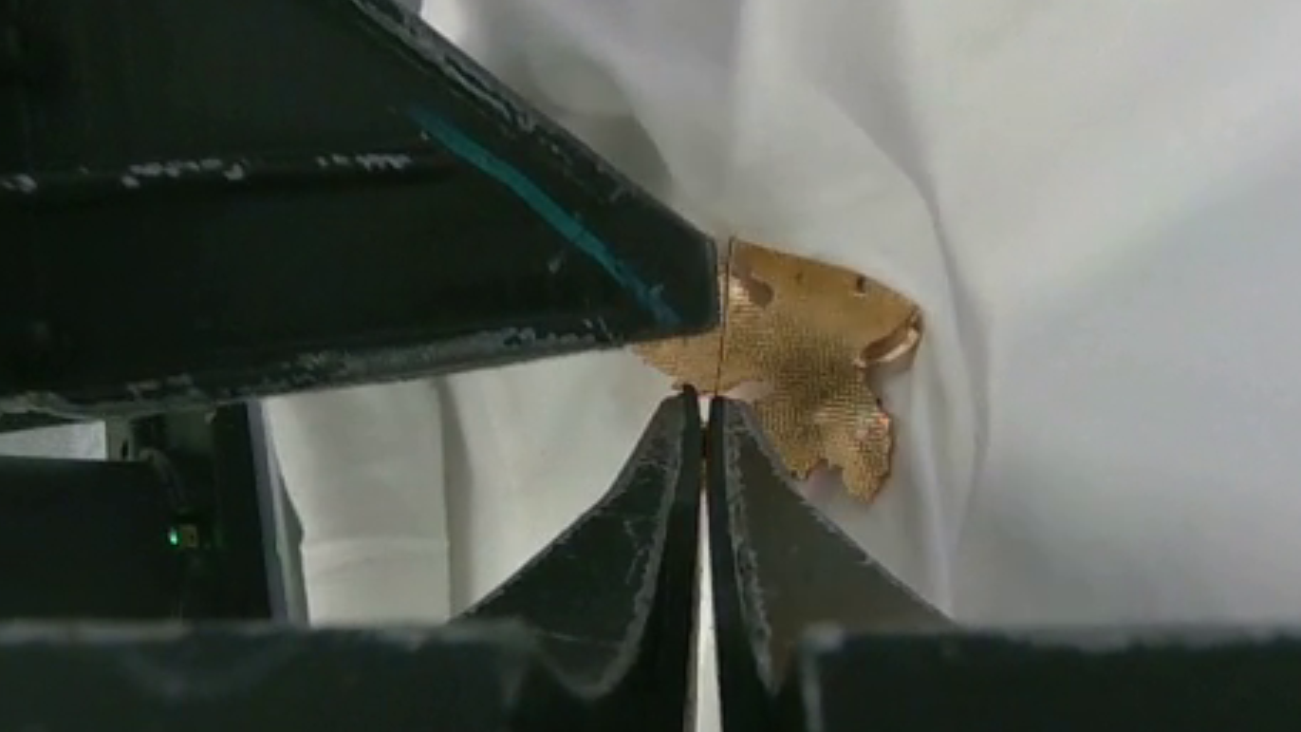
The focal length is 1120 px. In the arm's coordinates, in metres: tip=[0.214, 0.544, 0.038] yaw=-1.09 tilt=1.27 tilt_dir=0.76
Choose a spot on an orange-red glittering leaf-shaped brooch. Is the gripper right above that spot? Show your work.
Orange-red glittering leaf-shaped brooch: at (807, 334)
Going straight down, the gripper lands at: (810, 440)
Error right in the image ≈ 0.007 m
Error up in the image ≈ 0.013 m
Image right, in the arm's axes = (cos(yaw), sin(yaw)) = (cos(-1.09), sin(-1.09)) = (0.462, -0.887)
Image up, in the arm's axes = (-sin(yaw), cos(yaw)) = (0.887, 0.462)
Move = error right * image right + error up * image up = 0.007 * (0.462, -0.887) + 0.013 * (0.887, 0.462) = (0.015, 0.000) m
Goal = tip + move = (0.214, 0.544) + (0.015, 0.000) = (0.229, 0.544) m
Distance to move = sqrt(0.015^2 + 0.000^2) = 0.015 m
Lined up (within 0.02 m)? 0.015 < 0.02, so yes
